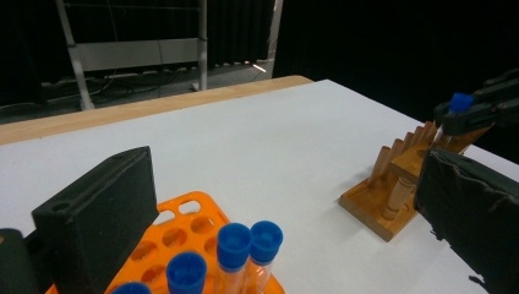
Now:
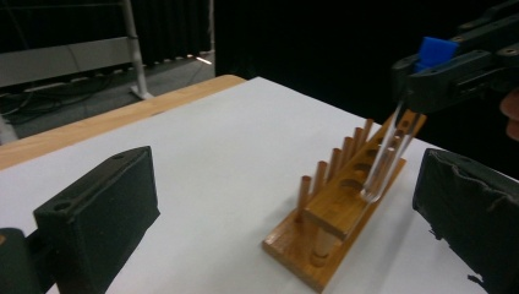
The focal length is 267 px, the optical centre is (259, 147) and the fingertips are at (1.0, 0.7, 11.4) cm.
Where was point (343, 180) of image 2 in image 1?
[419, 150]
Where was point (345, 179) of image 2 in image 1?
[421, 150]
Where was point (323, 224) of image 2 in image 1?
[406, 174]
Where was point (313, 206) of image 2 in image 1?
[398, 161]
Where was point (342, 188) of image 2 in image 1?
[418, 154]
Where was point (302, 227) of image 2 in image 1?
[374, 191]
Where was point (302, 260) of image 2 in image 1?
[375, 212]
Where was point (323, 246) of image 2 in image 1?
[396, 201]
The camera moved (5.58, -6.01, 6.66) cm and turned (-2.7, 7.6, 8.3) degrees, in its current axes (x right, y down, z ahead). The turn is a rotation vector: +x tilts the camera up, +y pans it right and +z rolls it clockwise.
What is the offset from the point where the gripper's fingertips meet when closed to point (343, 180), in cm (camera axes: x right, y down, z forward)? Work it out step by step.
Same point in image 1: (419, 150)
Lens distortion: small
Corrected for the turn = (419, 150) rotated by (2.7, -7.6, -8.3) degrees = (373, 118)
Disparity in y = 118 - 180 = -62 px
Pixels from centre = 118 - 147 = -29 px
Depth = (focal length * move down - pixels from centre * move ahead) / disparity = (267 * (-6.01) - (-29) * 6.66) / (-62) = (-1604.67 - (-193.14)) / (-62) = -1411.53 / (-62) = 22.8 cm
Right of the camera = (x - centre x) * depth / focal length = (343 - 259) * 22.8 / 267 = 7.2 cm
Down from the camera = (y - centre y) * depth / focal length = (180 - 147) * 22.8 / 267 = 2.8 cm
Offset = (right, down, depth) - fingertips = (7.2, 2.8, 22.8) - (1.0, 0.7, 11.4) = (6.2, 2.1, 11.4) cm
Between the fingers? no
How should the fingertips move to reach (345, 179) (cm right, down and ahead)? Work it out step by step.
Same point in image 1: (421, 150)
Lens distortion: small
Corrected for the turn = (421, 150) rotated by (2.7, -7.6, -8.3) degrees = (374, 118)
Disparity in y = 118 - 179 = -61 px
Pixels from centre = 118 - 147 = -29 px
Depth = (focal length * move down - pixels from centre * move ahead) / disparity = (267 * (-6.01) - (-29) * 6.66) / (-61) = (-1604.67 - (-193.14)) / (-61) = -1411.53 / (-61) = 23.1 cm
Right of the camera = (x - centre x) * depth / focal length = (345 - 259) * 23.1 / 267 = 7.4 cm
Down from the camera = (y - centre y) * depth / focal length = (179 - 147) * 23.1 / 267 = 2.8 cm
Offset = (right, down, depth) - fingertips = (7.4, 2.8, 23.1) - (1.0, 0.7, 11.4) = (6.4, 2.1, 11.7) cm
Between the fingers? no
